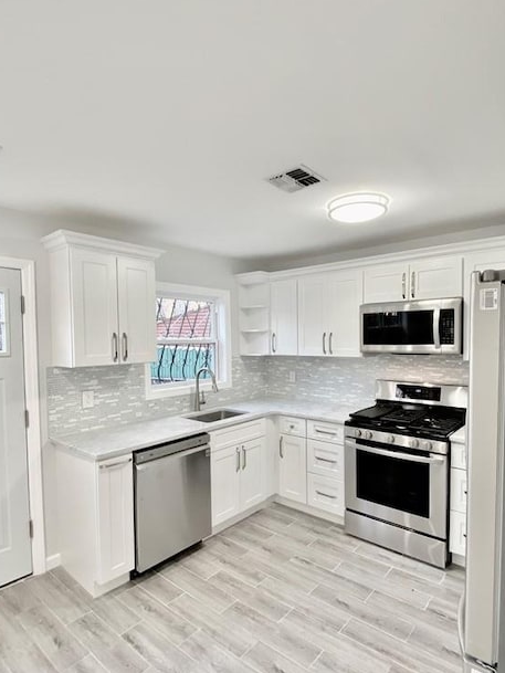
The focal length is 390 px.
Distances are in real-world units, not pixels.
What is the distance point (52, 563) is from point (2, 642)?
706 mm

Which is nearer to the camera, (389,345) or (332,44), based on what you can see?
(332,44)

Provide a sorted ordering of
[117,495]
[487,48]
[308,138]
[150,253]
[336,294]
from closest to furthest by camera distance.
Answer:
[487,48]
[308,138]
[117,495]
[150,253]
[336,294]

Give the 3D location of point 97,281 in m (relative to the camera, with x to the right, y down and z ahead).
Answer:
(-1.09, -0.38, 2.81)

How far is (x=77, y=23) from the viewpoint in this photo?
1146 mm

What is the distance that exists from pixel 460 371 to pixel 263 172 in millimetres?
2343

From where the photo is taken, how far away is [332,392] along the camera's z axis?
13.2 feet

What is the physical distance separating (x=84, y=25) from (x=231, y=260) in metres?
3.20

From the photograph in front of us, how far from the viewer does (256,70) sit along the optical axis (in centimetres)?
132

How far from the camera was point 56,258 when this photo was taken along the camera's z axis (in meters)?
2.78

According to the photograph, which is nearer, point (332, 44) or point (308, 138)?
point (332, 44)

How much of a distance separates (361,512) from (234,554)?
106cm

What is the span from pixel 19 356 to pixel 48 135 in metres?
1.57

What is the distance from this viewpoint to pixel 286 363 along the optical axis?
4.47 meters

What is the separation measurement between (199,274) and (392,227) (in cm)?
188

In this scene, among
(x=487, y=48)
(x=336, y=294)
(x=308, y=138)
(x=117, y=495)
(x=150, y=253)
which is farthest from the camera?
(x=336, y=294)

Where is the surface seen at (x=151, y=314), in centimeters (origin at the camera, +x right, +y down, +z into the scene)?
(-80, -17, 315)

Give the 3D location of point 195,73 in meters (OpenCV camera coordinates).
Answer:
(-0.19, -0.87, 1.34)

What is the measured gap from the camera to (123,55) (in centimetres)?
127

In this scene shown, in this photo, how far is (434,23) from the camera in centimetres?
112

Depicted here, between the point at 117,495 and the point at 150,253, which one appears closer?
the point at 117,495

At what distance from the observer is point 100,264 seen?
111 inches

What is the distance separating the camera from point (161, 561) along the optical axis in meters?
2.76
